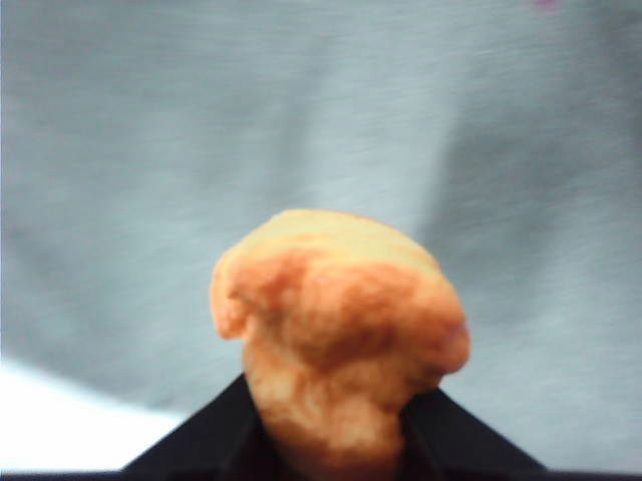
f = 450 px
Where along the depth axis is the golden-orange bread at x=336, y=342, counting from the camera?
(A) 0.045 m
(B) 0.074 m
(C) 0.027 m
B
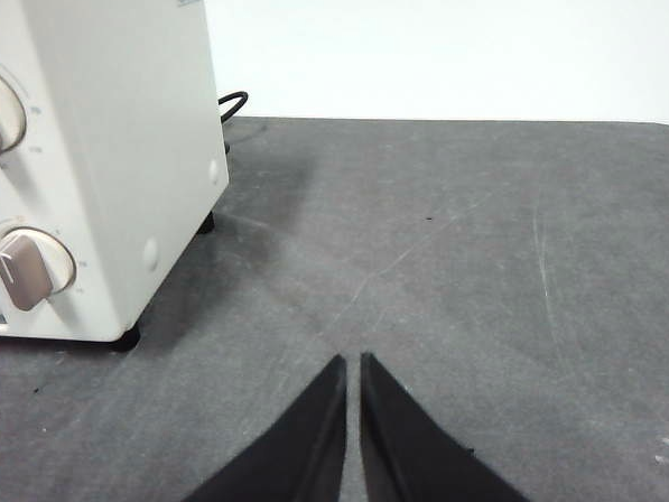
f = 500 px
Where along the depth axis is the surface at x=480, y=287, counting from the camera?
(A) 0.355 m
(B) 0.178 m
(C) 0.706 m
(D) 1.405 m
A
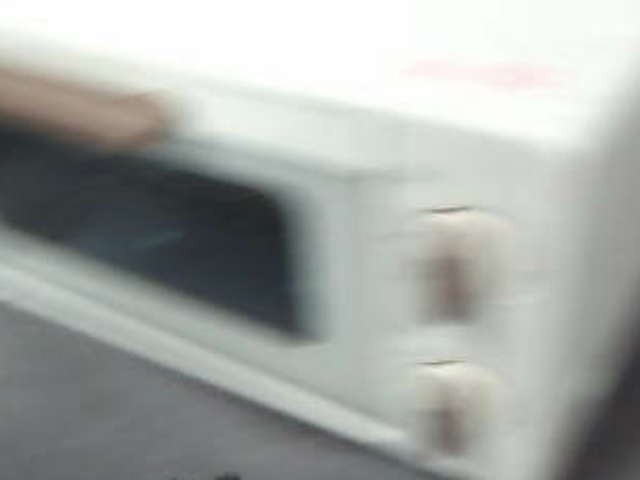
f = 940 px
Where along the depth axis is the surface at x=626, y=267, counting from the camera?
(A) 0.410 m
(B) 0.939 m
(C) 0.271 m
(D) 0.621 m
A
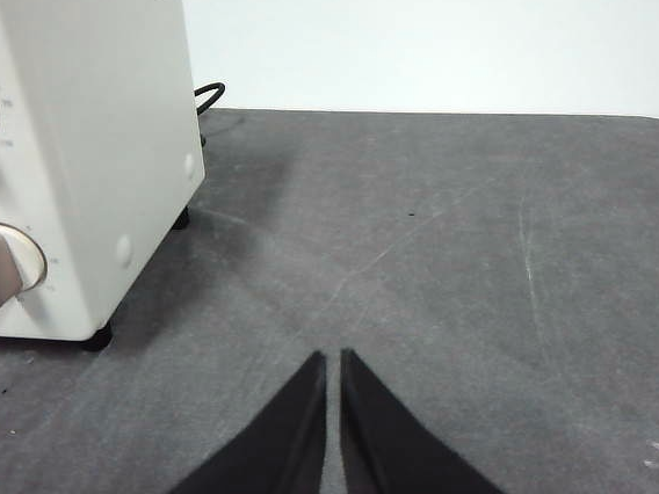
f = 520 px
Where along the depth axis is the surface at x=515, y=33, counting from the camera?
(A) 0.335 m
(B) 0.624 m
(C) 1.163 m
B
